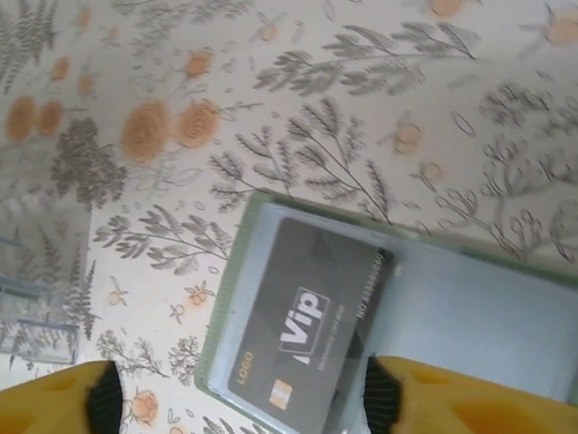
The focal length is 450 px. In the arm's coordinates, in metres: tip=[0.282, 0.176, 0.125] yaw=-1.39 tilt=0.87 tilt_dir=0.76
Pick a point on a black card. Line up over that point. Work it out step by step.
Black card: pixel (316, 304)
Where the gripper would land: (384, 351)
Error right in the picture ≈ -0.027 m
Error up in the picture ≈ 0.020 m
Picture right, in the arm's axes = (cos(yaw), sin(yaw)) = (cos(-1.39), sin(-1.39)) = (0.180, -0.984)
Picture up, in the arm's axes = (-sin(yaw), cos(yaw)) = (0.984, 0.180)
Move = error right × picture right + error up × picture up = -0.027 × (0.180, -0.984) + 0.020 × (0.984, 0.180) = (0.015, 0.030) m
New position = tip + move = (0.282, 0.176) + (0.015, 0.030) = (0.297, 0.206) m
Distance to move = √(0.015² + 0.030²) = 0.034 m
Lined up before the move (within 0.02 m)? 0.034 ≥ 0.02, so no
